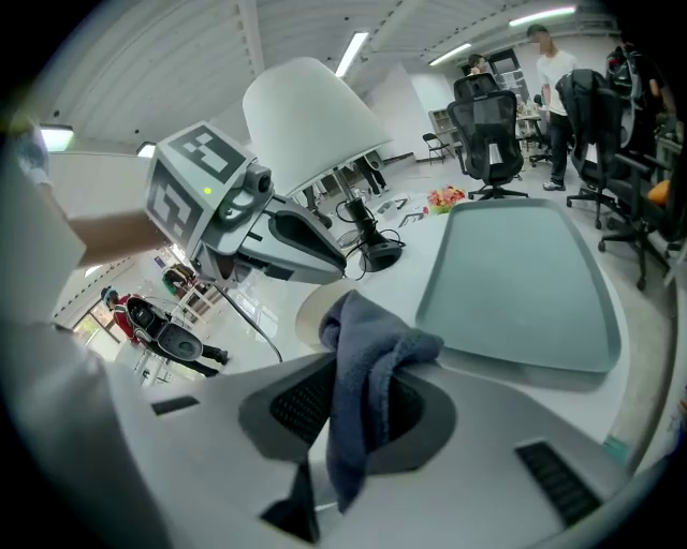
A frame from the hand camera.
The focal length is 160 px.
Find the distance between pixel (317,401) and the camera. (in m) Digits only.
0.075
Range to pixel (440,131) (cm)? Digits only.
274.1
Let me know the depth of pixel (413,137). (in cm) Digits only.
337.6
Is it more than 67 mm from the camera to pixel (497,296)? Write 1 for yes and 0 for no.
1
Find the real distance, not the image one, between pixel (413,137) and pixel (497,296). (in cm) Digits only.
504.9
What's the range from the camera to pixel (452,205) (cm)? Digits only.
51.9
